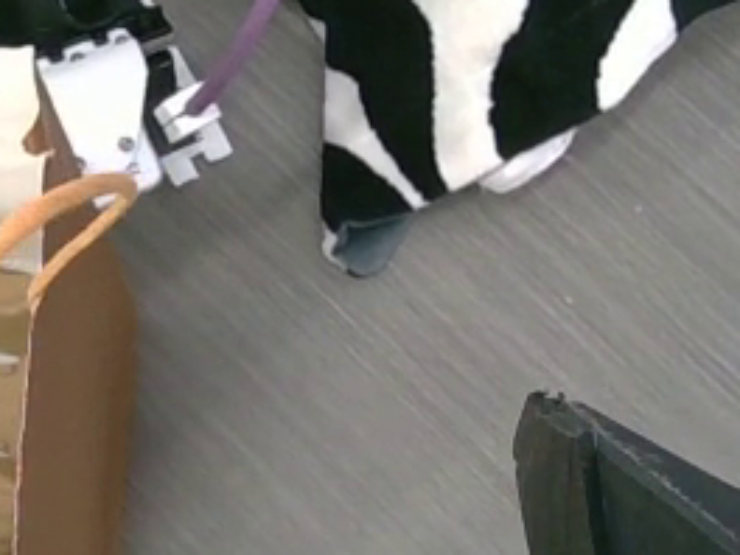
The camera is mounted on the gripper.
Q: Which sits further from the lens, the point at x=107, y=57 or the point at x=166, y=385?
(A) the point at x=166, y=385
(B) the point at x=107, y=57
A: (A)
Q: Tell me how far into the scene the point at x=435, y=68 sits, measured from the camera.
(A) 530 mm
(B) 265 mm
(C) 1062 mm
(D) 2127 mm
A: (A)
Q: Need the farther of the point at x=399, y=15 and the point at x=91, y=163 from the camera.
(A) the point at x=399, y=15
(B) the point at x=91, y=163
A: (A)
